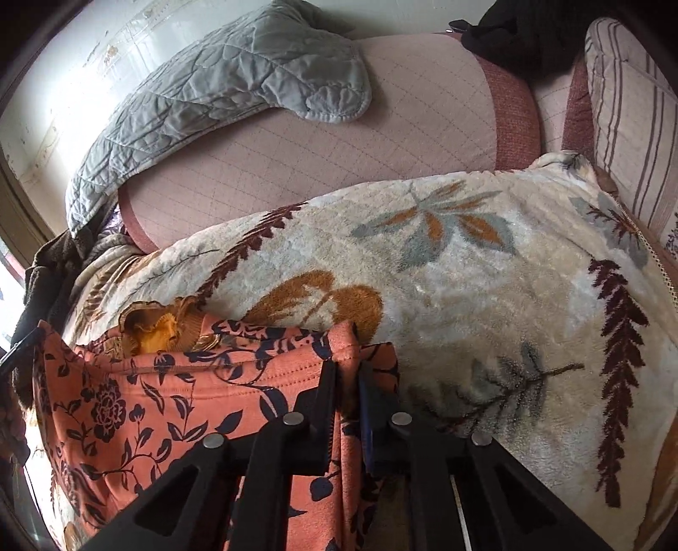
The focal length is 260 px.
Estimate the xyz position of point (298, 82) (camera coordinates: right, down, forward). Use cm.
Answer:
(-5.1, -25.1, 22.5)

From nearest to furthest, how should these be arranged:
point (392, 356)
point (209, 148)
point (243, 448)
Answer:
point (243, 448) → point (392, 356) → point (209, 148)

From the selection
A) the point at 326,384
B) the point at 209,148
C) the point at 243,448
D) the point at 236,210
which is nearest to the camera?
the point at 243,448

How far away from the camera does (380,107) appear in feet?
0.90

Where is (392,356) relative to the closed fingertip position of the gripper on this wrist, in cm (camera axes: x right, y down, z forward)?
(2.8, -0.2, 1.9)

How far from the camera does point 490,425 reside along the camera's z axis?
0.398 ft

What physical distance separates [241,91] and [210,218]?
246mm

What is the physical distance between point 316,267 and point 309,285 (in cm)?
2.1

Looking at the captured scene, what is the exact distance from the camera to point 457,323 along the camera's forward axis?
16.8 centimetres

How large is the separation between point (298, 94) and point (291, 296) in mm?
241

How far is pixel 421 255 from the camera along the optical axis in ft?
0.71

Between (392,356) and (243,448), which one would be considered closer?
(243,448)

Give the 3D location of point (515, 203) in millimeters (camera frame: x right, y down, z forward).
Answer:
(191, -104, 228)

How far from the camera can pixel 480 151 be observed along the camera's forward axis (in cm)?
29.0

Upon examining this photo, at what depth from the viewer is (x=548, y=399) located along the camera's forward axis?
0.12 m

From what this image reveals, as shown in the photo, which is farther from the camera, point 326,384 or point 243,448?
point 326,384

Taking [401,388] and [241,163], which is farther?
[241,163]

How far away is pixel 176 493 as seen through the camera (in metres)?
0.05

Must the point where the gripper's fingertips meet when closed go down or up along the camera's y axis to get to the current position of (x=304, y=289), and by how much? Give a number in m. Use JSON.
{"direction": "up", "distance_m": 0.044}

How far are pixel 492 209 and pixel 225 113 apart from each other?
0.35 meters

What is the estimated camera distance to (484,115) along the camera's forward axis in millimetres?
259

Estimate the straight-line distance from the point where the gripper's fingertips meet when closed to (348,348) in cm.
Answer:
1.8

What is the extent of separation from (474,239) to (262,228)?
0.819 ft

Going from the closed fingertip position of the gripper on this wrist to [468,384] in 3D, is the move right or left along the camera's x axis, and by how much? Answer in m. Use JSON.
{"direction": "right", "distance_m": 0.076}

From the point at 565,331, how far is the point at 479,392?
0.08 m

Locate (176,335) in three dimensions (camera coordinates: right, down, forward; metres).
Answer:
(-0.162, 0.037, 0.217)

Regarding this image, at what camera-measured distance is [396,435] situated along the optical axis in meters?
0.07
